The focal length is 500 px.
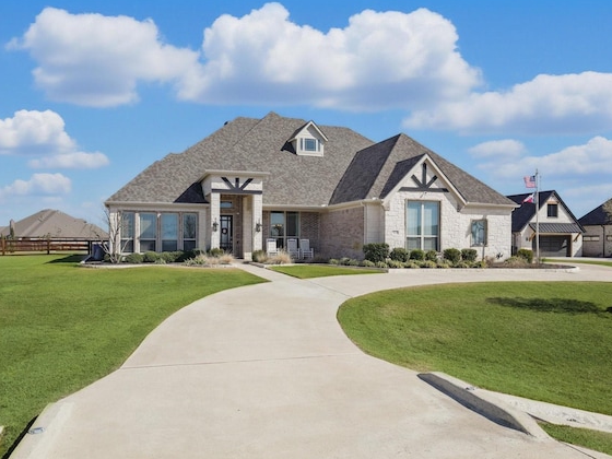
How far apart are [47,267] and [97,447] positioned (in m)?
22.1

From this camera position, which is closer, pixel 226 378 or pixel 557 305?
pixel 226 378

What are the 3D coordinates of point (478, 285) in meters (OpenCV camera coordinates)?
(6.06, 1.98, 17.38)

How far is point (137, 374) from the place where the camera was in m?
7.38

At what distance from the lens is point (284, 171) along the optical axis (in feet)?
103

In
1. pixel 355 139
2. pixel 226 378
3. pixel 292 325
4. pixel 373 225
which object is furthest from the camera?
pixel 355 139

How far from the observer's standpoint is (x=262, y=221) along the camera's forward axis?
97.7ft

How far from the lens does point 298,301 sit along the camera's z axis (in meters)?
13.6

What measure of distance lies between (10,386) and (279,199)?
22758mm

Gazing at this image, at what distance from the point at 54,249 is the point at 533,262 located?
36113 millimetres

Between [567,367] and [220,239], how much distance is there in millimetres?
21780

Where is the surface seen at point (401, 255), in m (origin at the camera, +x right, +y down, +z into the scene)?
(4.74, 1.27, 24.49)

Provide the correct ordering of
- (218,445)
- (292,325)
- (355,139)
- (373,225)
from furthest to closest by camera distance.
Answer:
(355,139), (373,225), (292,325), (218,445)

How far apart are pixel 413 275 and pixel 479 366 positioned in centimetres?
1050

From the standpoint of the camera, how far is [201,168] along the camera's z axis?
3097 cm

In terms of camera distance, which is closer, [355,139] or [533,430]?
[533,430]

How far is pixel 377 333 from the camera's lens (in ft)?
35.6

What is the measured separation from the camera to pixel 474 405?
6163mm

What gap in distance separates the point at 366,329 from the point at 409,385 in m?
4.10

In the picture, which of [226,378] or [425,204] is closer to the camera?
[226,378]

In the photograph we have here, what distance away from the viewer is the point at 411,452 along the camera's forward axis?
4786mm

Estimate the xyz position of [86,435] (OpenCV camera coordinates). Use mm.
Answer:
(-2278, 2142, 5171)

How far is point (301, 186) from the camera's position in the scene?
3057 cm
